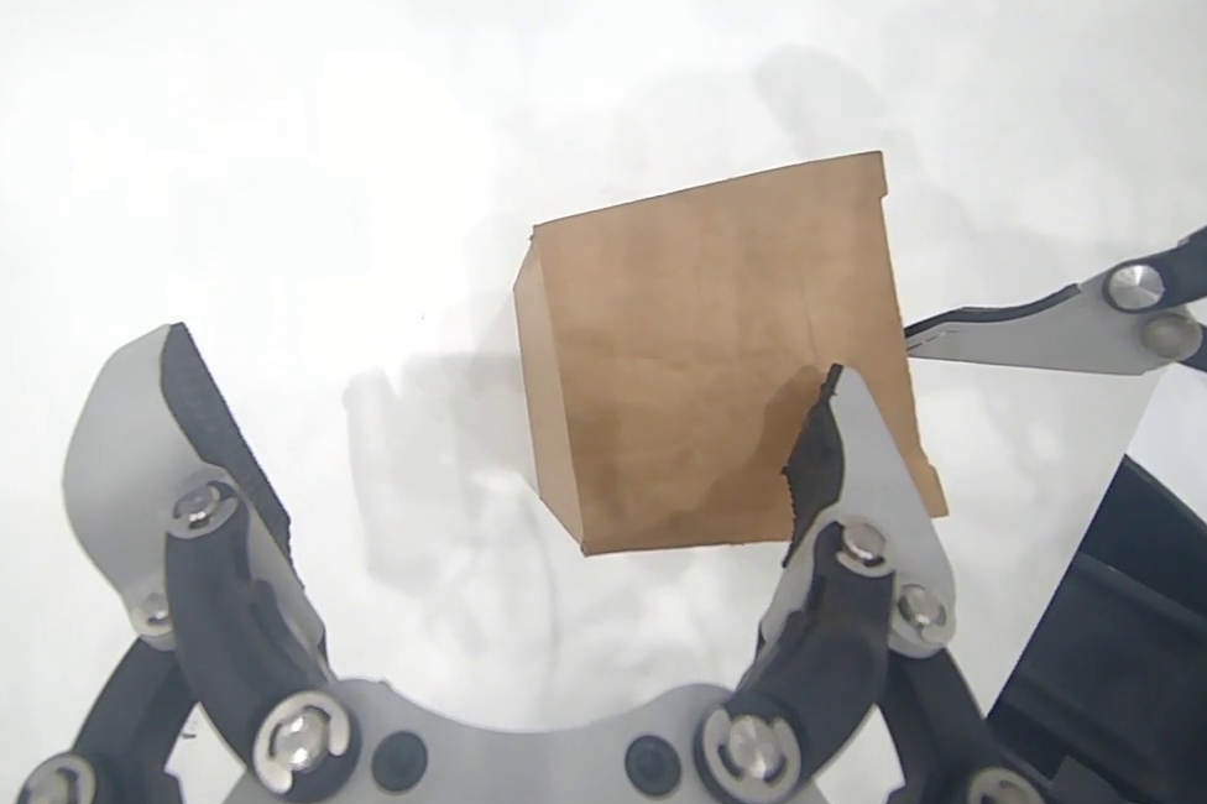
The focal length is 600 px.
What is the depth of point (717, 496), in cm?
13.2
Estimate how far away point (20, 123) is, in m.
0.21
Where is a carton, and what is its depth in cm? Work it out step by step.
Location: (710, 349)
Edge pixels: (685, 189), (751, 541)
Span in pixels = sqrt((751 - 685)^2 + (541 - 189)^2) = 358 px
Physical span: about 8.1 cm
Depth = focal length * physical span / span in pixels = 600 * 8.1 / 358 = 13.6 cm
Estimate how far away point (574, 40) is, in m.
0.24
